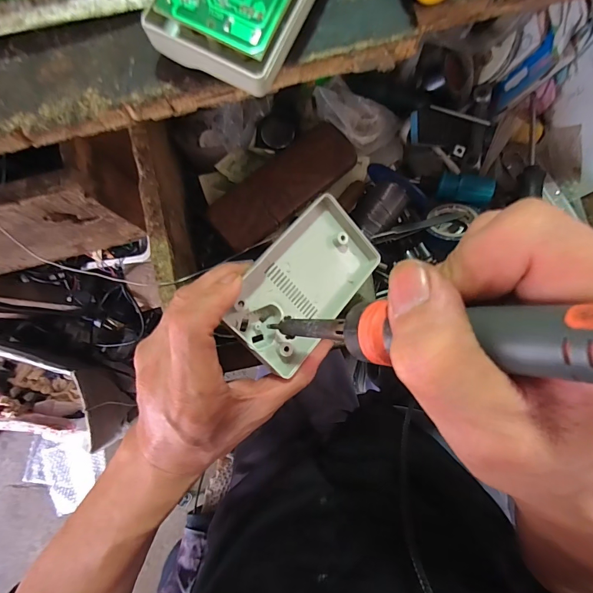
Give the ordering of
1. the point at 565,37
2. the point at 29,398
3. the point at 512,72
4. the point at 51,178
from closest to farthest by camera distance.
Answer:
the point at 51,178, the point at 565,37, the point at 512,72, the point at 29,398

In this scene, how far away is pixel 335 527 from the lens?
294mm

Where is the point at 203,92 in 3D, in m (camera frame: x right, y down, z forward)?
(-0.049, -0.108, 0.193)

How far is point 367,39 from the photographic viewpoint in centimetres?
19.0

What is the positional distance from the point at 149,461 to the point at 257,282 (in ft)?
0.452

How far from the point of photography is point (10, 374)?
83.2cm

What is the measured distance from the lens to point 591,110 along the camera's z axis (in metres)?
0.311

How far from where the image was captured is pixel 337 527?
0.965 ft

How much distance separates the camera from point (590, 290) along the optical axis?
8.9 cm

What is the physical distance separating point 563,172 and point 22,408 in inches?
42.21

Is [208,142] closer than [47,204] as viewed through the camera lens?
No

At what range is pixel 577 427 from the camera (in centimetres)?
10.1

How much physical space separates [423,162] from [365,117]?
0.082 meters

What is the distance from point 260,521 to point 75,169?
1.104 feet

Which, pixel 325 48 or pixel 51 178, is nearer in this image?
pixel 325 48

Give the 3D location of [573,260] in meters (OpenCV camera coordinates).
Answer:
(0.069, -0.009, 0.089)

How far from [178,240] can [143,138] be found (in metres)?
0.079

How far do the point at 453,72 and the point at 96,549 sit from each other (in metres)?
0.517

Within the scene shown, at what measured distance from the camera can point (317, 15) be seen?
19.0 centimetres

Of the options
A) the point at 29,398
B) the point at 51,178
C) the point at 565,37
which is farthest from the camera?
the point at 29,398

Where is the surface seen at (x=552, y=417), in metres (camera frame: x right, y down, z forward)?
(0.074, 0.035, 0.103)

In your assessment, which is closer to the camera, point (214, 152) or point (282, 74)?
point (282, 74)

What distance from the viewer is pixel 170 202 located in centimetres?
29.5
